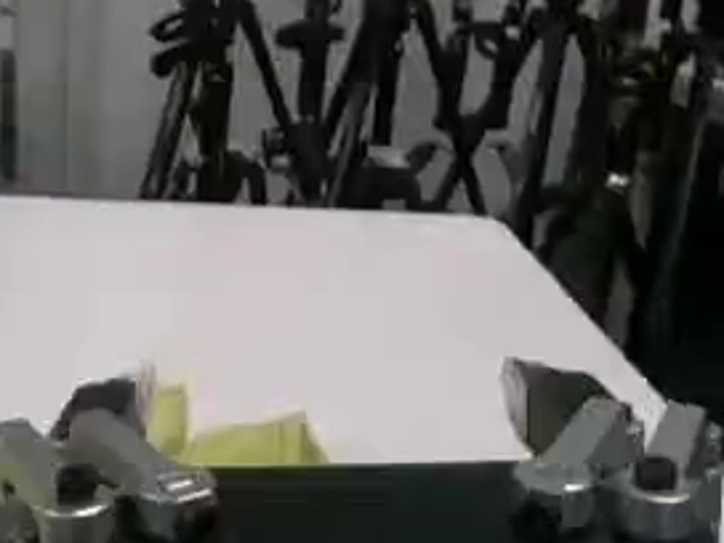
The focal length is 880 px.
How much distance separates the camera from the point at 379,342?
1.744ft

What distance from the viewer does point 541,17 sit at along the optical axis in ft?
4.499

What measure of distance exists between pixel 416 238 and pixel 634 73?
0.814 meters

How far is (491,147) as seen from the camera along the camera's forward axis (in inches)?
61.52

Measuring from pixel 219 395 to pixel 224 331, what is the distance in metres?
0.068

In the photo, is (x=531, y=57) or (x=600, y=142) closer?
(x=600, y=142)

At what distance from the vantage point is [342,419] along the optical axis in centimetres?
45.1

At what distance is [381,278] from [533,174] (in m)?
0.844

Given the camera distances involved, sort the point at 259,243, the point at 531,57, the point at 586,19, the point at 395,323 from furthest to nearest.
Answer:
the point at 531,57, the point at 586,19, the point at 259,243, the point at 395,323

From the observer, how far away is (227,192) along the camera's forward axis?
1.218m

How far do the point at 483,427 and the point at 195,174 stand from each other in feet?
2.745

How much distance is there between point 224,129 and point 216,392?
2.527 ft

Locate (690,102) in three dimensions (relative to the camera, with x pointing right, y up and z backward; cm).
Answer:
(52.1, 26.9, -140.9)

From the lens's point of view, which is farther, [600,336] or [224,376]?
[600,336]

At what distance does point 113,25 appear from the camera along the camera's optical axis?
5.280ft

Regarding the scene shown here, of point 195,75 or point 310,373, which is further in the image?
point 195,75

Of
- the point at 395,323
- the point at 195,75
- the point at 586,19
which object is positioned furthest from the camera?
the point at 586,19

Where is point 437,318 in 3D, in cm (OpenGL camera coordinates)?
(4.8, -2.9, -57.2)

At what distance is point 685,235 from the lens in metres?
1.409

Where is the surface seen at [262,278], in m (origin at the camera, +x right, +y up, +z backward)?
(-0.068, -0.004, -0.592)

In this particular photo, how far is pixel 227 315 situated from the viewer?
0.537 meters

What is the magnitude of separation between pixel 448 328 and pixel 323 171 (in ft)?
2.624

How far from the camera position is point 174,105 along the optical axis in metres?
1.217
